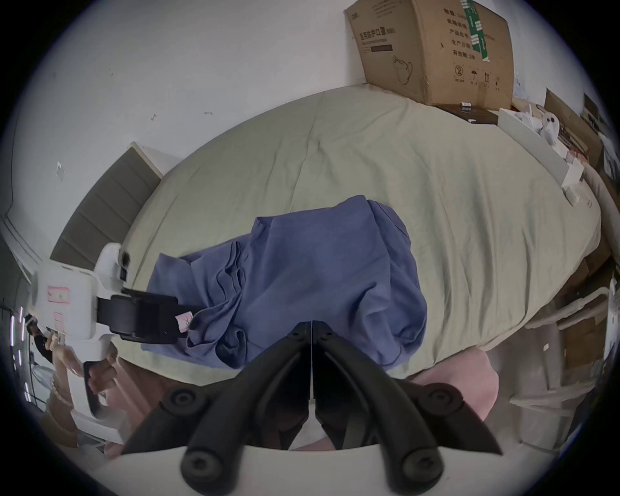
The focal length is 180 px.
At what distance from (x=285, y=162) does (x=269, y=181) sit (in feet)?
0.213

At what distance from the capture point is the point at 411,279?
15.9 cm

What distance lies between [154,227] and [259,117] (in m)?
0.742

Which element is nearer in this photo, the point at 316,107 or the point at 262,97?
the point at 316,107

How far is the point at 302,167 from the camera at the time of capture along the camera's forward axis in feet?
1.100

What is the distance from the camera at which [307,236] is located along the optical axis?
21.2 cm

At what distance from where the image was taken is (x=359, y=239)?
0.617ft

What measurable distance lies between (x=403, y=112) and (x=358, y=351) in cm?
57.6

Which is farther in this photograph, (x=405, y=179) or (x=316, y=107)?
(x=316, y=107)

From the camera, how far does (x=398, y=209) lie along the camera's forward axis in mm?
217

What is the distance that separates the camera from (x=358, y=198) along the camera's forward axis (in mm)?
217

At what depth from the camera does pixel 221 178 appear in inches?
17.57

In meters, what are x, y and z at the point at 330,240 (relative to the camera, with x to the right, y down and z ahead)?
(0.023, -0.008, 0.200)

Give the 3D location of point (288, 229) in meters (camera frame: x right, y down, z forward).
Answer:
(-0.025, -0.023, 0.217)

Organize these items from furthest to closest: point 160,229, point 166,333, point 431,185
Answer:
point 160,229 > point 431,185 > point 166,333

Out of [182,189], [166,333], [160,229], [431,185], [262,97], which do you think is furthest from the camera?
[262,97]

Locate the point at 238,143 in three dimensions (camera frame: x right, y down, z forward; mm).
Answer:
(-275, -403, 597)

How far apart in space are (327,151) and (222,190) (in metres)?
0.263

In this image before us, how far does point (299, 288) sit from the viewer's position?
0.183m

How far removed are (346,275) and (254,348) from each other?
124 mm

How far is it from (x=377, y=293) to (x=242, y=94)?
1.173 m

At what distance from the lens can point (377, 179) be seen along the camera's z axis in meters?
0.258

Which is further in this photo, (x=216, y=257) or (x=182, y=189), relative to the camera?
(x=182, y=189)
